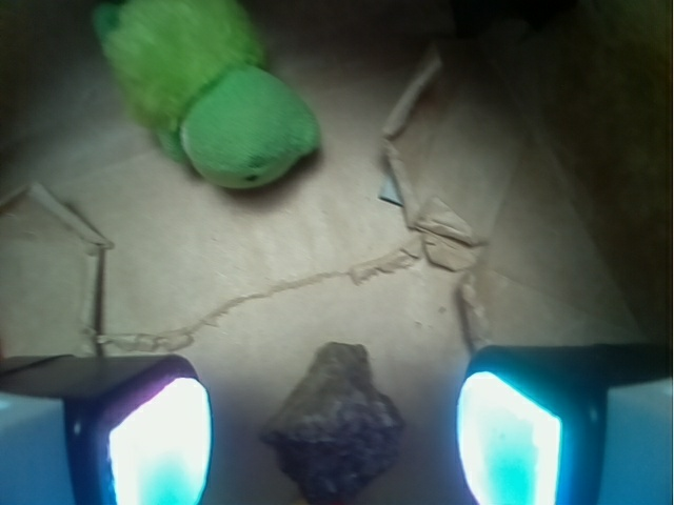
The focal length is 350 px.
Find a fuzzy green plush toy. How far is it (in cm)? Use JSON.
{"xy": [185, 58], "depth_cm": 8.5}
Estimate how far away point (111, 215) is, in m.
0.11
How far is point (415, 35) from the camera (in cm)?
12.0
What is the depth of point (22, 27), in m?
0.09
